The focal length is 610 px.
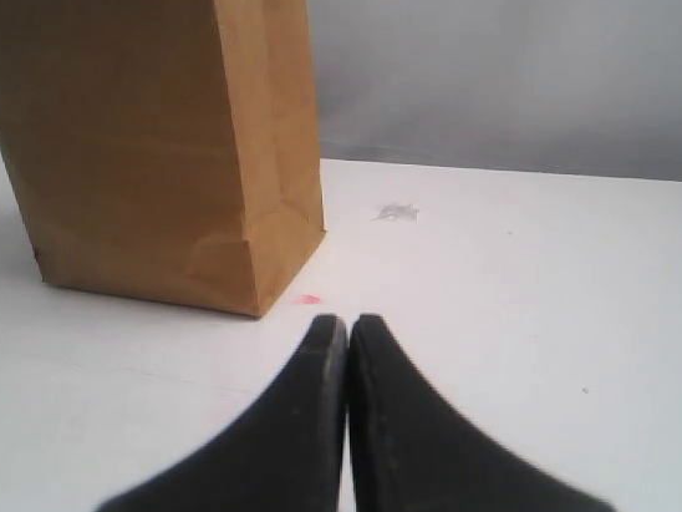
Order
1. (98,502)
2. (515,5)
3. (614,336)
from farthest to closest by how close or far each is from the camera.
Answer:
(515,5)
(614,336)
(98,502)

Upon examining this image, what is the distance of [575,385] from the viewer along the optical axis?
400 millimetres

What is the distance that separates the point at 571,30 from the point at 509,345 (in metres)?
0.44

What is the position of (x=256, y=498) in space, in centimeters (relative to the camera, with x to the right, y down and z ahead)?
(-0.8, 2.2, 5.8)

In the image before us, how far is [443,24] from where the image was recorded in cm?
74.5

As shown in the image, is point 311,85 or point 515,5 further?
point 515,5

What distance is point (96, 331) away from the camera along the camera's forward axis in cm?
47.4

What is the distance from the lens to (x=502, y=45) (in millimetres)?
733

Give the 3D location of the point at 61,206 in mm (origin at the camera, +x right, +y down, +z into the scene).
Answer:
(-213, -38, 468)

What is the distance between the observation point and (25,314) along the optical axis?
500mm

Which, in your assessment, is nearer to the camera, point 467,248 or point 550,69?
point 467,248

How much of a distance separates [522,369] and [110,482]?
0.26 metres

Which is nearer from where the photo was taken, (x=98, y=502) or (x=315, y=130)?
(x=98, y=502)

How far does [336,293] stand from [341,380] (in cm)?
40.5

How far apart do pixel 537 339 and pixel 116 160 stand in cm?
32.3

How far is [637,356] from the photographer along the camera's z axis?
0.42 metres

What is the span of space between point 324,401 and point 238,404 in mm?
331

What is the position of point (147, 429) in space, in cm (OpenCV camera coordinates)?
(-11.9, 10.6, 38.7)

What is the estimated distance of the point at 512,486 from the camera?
0.06m

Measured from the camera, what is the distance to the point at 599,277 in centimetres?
50.3

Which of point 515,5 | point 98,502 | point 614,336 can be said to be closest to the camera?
point 98,502

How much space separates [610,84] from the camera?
714 millimetres

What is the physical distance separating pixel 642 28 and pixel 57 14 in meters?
0.60
